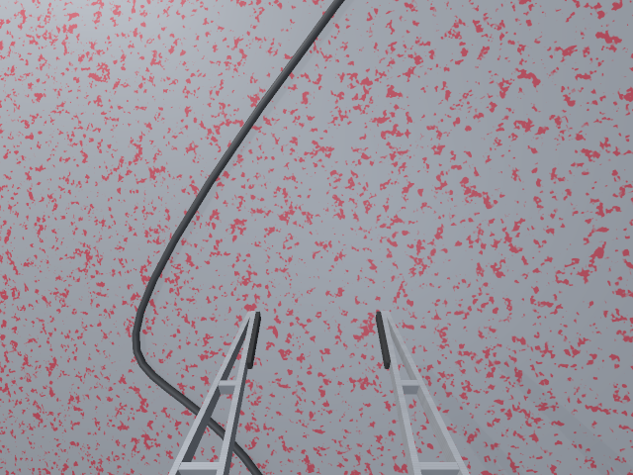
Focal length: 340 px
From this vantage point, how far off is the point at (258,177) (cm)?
19.4 centimetres.
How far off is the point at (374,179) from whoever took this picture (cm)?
18.3 centimetres.
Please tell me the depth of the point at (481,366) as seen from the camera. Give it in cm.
17.7 centimetres.
